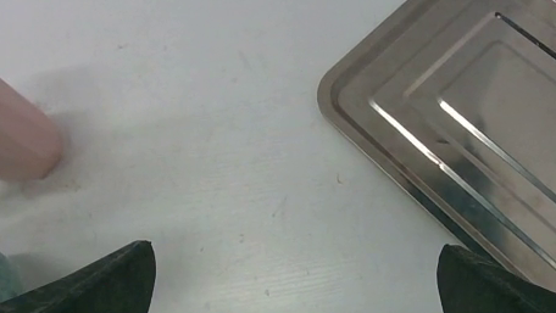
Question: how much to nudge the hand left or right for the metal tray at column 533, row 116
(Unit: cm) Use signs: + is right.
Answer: +20.8

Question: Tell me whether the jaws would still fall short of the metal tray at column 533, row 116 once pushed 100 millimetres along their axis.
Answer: Yes

